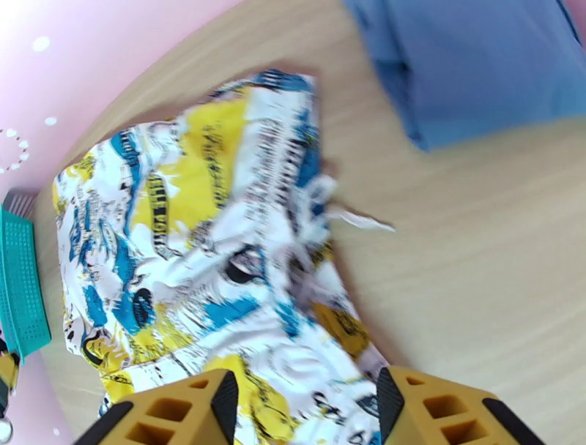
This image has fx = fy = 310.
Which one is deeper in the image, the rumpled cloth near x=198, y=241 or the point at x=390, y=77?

rumpled cloth near x=198, y=241

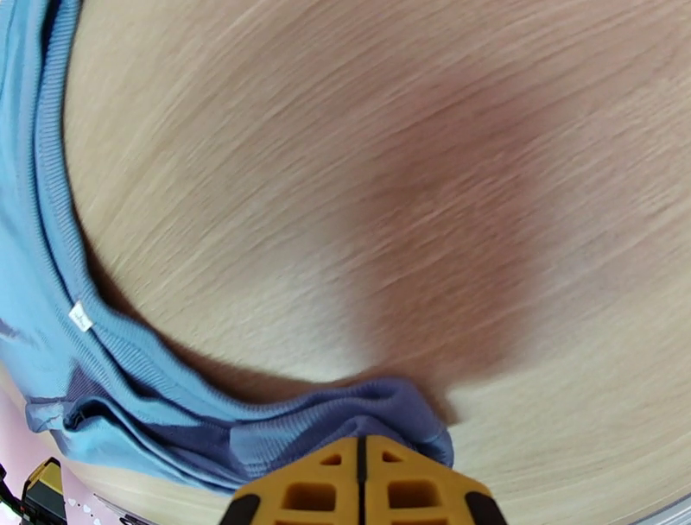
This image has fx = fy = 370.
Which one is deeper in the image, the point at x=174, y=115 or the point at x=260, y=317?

point at x=260, y=317

